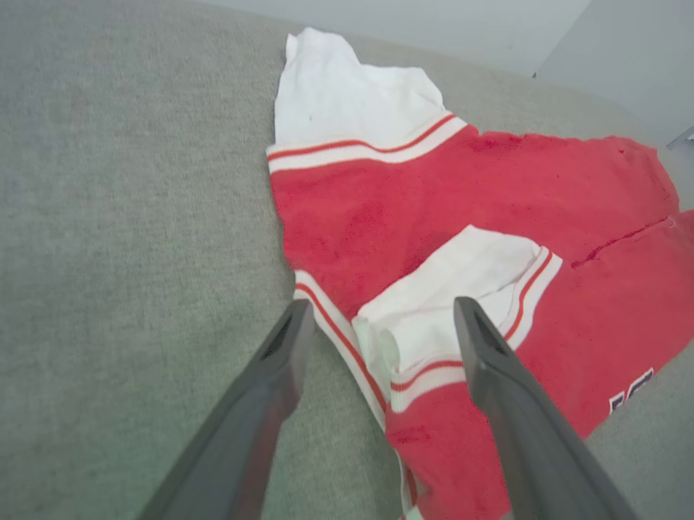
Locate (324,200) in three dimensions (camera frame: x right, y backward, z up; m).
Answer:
(-0.012, -0.192, 0.033)

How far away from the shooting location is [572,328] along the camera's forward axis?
20.7 centimetres

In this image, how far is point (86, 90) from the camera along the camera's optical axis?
190 mm

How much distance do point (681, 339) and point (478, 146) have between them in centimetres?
22.8

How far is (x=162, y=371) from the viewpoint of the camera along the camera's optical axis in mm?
146

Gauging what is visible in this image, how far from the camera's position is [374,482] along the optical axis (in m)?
0.153

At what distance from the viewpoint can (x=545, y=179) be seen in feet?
0.909

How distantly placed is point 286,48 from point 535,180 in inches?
8.60

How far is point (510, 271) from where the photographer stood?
199 mm

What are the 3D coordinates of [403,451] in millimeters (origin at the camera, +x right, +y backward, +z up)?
(23, -141, -77)

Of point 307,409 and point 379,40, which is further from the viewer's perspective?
point 379,40

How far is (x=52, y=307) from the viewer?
0.475ft

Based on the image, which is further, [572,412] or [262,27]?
[262,27]

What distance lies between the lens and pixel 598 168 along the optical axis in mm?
322

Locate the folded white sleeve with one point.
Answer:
(448, 296)

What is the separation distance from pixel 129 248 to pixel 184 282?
1.07 inches
